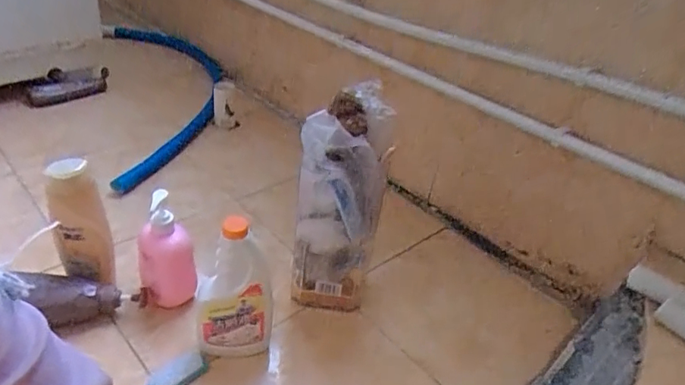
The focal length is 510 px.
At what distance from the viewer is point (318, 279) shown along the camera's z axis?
2.474ft

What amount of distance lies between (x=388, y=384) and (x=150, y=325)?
0.344 metres

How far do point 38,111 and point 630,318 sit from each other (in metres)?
1.260

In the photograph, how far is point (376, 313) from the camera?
0.765m

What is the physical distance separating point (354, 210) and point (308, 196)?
0.066 metres

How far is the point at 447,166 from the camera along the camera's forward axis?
98.0 centimetres

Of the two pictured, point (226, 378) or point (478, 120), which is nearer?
point (226, 378)

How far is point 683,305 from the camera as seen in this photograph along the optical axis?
0.603 meters

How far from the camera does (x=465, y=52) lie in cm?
76.9

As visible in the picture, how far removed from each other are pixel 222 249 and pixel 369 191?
200 millimetres

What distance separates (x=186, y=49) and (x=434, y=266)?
93.9 centimetres

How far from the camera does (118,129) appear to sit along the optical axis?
121.7cm

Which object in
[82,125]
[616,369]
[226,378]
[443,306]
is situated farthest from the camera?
[82,125]

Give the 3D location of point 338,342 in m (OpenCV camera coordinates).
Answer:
(-0.006, 0.215, 0.730)

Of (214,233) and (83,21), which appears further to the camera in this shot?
(83,21)

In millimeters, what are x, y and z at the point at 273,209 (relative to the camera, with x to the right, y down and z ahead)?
(-127, 31, 930)

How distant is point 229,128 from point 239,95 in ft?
0.345

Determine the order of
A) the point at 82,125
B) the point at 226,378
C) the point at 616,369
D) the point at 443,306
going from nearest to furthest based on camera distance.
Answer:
1. the point at 616,369
2. the point at 226,378
3. the point at 443,306
4. the point at 82,125

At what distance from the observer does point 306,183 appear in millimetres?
680

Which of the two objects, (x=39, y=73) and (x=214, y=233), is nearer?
(x=214, y=233)

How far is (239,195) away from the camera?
37.38 inches

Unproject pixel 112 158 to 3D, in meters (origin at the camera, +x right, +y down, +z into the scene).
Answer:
(-0.523, -0.077, 1.155)

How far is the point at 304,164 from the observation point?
67.1cm
